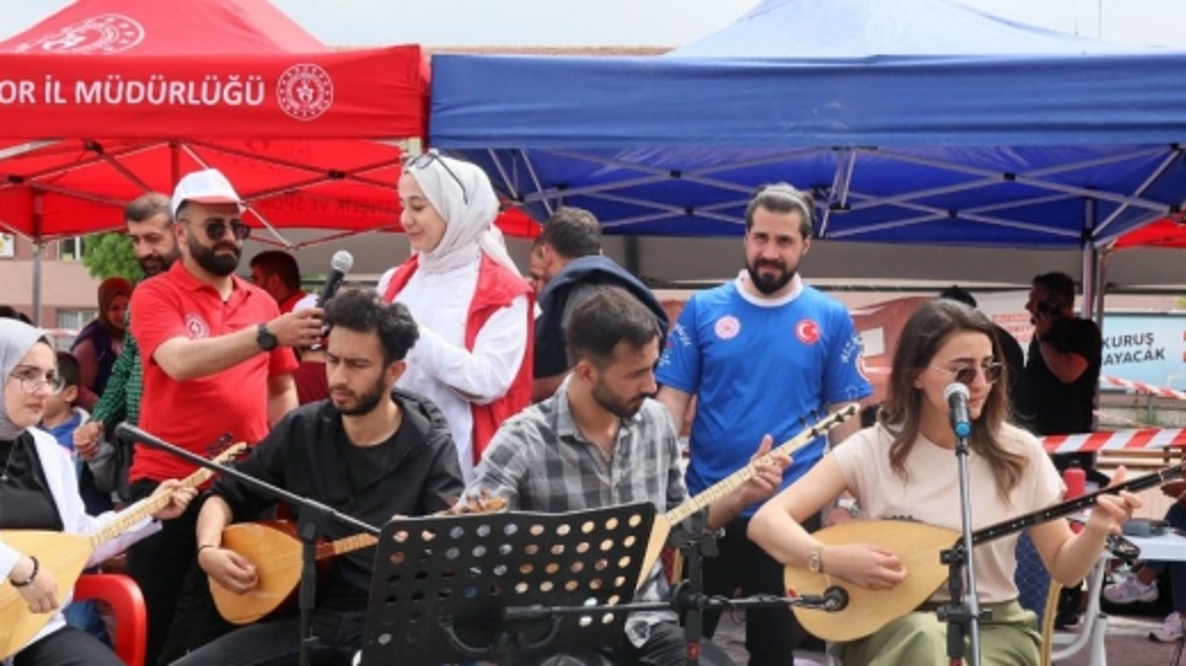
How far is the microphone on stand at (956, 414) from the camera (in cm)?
271.3
